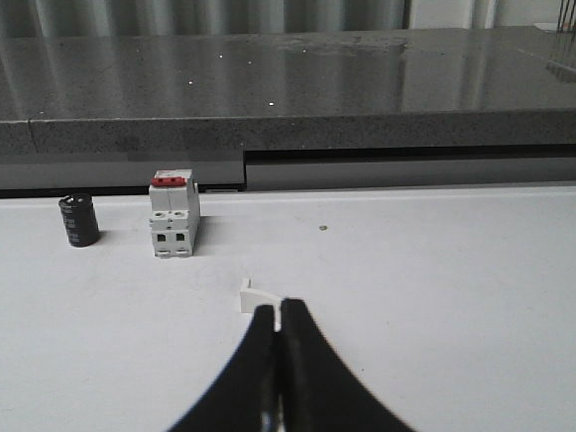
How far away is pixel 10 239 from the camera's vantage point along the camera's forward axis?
50.0 cm

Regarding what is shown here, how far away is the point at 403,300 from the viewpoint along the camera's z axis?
1.341 ft

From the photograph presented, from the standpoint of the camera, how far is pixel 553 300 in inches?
16.03

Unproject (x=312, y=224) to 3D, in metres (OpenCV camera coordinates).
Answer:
(0.026, 0.009, 0.519)

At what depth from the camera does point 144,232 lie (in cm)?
50.8

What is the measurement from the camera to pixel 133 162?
1.834ft

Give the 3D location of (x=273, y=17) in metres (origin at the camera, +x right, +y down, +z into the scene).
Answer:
(-0.030, -0.399, 0.977)

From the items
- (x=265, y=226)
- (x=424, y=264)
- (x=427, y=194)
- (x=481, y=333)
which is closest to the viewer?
(x=481, y=333)

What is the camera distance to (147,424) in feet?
1.00

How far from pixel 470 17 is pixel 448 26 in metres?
0.05

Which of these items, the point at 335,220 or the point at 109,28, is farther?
the point at 109,28

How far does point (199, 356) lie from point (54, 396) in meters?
0.10

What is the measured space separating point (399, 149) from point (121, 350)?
14.95 inches

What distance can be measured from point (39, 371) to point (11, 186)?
31.5 centimetres

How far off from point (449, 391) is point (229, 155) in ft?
1.15

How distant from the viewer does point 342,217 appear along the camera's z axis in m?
0.53

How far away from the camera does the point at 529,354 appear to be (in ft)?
1.17

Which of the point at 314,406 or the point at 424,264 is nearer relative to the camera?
the point at 314,406

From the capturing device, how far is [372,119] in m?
0.53

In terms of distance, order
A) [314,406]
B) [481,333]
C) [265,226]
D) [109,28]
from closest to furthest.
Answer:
[314,406] → [481,333] → [265,226] → [109,28]

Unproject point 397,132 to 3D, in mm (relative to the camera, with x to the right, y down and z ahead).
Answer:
(120, -92, 539)

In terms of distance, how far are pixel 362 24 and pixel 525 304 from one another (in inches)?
30.63

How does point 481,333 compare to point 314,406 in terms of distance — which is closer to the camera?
point 314,406
